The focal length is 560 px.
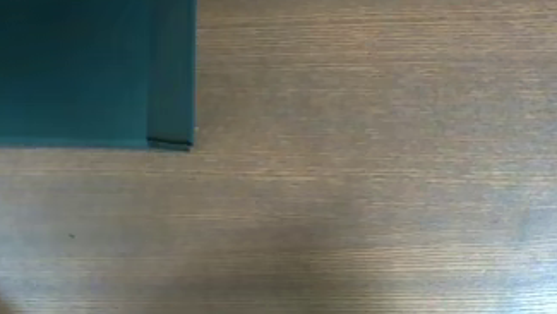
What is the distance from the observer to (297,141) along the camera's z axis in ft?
1.278

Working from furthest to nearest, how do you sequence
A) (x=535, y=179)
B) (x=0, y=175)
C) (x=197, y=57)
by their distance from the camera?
(x=0, y=175) > (x=197, y=57) > (x=535, y=179)

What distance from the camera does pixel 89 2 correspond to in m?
0.325

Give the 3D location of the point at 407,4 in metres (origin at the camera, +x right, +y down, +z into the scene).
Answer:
(0.088, -0.103, 0.377)

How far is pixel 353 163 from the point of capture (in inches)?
15.08

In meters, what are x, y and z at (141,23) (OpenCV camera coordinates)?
(-0.077, -0.075, 0.321)

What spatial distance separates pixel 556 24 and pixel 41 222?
390 millimetres

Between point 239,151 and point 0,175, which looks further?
point 0,175

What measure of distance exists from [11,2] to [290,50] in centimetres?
17.5

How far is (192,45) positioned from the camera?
1.294 ft

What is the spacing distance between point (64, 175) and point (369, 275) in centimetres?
23.5

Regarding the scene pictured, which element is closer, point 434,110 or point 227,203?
point 434,110

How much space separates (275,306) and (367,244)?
79 millimetres

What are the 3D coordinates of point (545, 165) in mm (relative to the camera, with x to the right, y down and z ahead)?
(178, 6, 361)

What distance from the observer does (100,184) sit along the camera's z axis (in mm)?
415

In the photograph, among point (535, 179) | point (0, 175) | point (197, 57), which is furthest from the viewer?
point (0, 175)

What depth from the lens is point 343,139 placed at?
0.384 meters

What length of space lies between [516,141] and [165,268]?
0.856ft

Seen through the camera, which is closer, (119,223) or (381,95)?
(381,95)

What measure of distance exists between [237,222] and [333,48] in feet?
0.454

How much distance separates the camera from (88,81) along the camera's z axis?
32.5 cm

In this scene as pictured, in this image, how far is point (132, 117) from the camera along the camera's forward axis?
12.61 inches

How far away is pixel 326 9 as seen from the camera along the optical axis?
0.386 meters
